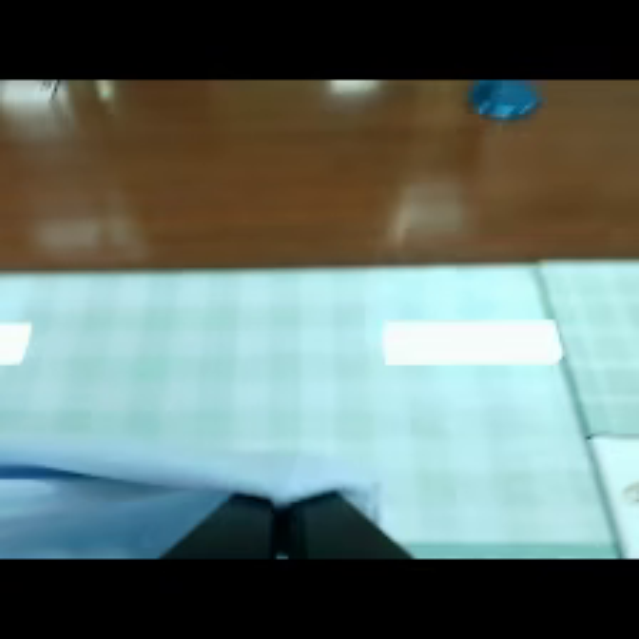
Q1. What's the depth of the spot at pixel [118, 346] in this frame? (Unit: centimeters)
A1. Roughly 79.8 cm.

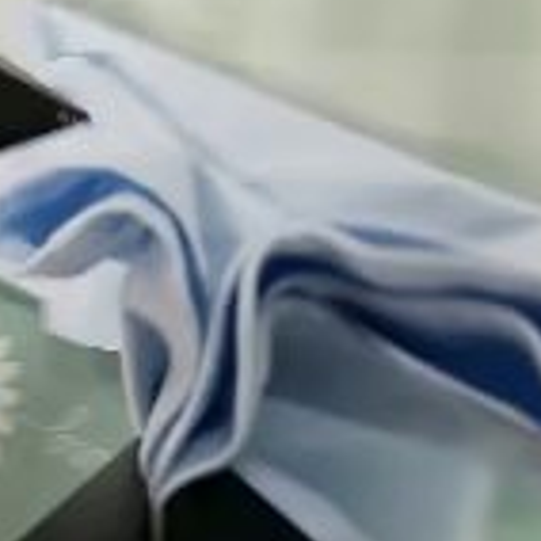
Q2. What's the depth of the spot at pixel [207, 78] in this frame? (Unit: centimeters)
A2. Roughly 51.2 cm.

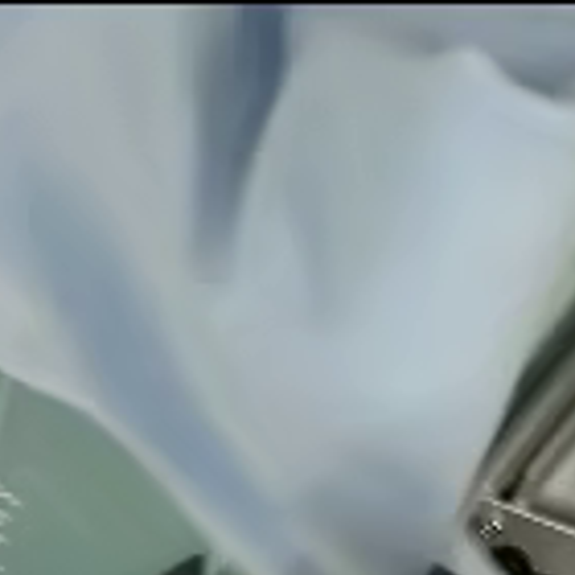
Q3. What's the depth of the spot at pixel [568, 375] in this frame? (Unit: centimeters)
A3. Roughly 36.0 cm.

